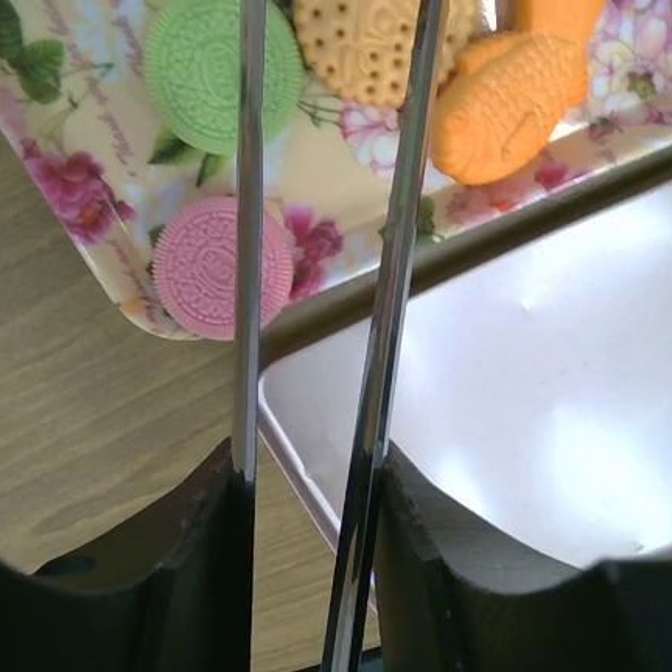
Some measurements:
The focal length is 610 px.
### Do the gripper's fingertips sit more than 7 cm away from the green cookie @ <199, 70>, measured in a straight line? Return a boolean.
True

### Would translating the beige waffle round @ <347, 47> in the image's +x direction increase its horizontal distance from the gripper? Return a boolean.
True

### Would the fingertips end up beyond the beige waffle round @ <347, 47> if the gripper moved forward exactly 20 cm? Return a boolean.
True

